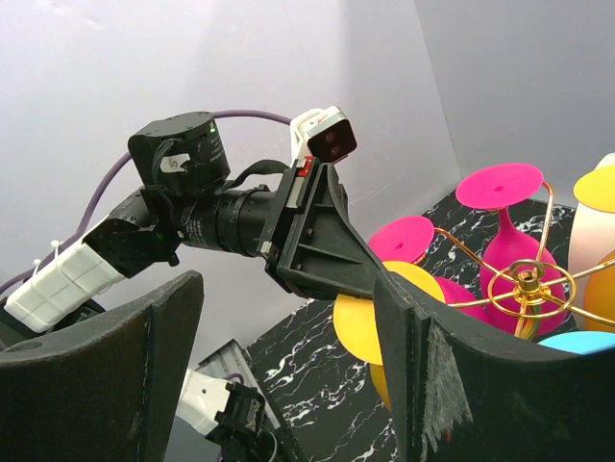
Judging by eye, the surface at (x=210, y=68) is 69.3 centimetres from the camera.
A string stretched from the surface at (x=210, y=68) to the surface at (x=81, y=373) would measure 72.3 centimetres.
The segment joining the surface at (x=479, y=403) and the surface at (x=415, y=296) has a length of 4.7 centimetres.
The surface at (x=34, y=109) lies at roughly 60.2 centimetres from the camera.
Seen from the camera, the surface at (x=253, y=269) lies at a depth of 85.5 centimetres.
The 3D distance between the surface at (x=419, y=385) and the surface at (x=34, y=109) comes to 73.1 centimetres.
